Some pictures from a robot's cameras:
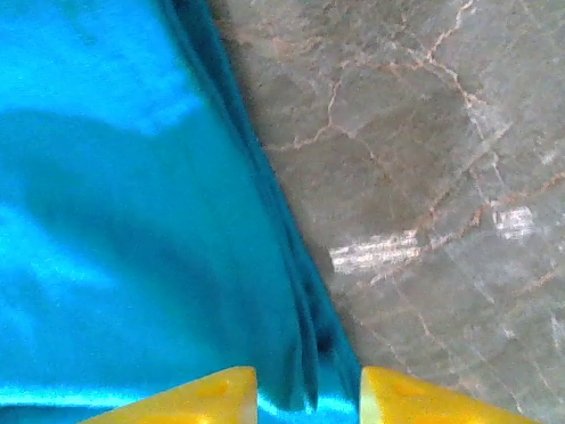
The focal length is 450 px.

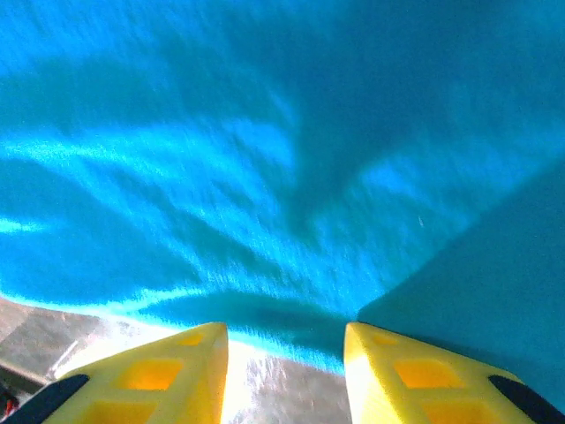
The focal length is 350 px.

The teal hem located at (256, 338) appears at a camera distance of 10.9 cm.
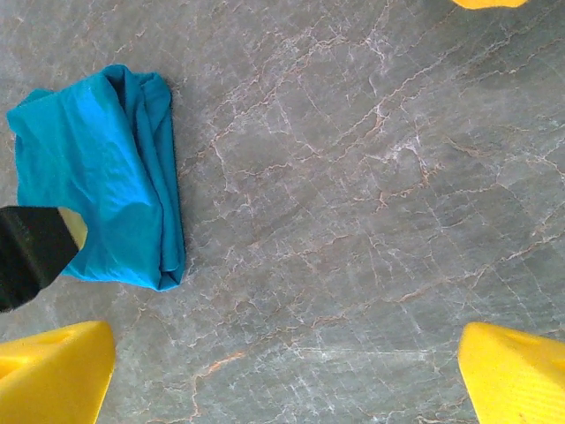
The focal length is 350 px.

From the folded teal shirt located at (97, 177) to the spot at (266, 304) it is 19.0 cm.
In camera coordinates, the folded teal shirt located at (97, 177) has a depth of 30.9 cm.
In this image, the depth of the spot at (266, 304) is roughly 29.3 cm.
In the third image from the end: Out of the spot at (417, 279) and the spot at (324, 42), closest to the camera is the spot at (324, 42).
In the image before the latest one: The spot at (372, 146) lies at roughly 6.4 cm from the camera.
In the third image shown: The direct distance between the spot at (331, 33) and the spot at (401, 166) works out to 10.2 cm.
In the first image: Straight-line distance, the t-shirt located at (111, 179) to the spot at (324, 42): 6.3 cm.
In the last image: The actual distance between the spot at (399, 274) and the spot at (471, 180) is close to 7.8 cm.
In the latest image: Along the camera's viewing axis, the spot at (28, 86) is 41.0 cm out.
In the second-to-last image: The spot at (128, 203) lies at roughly 10.1 cm from the camera.
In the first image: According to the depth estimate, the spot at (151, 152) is 11.2 cm from the camera.
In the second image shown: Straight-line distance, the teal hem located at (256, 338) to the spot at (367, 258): 5.0 cm.
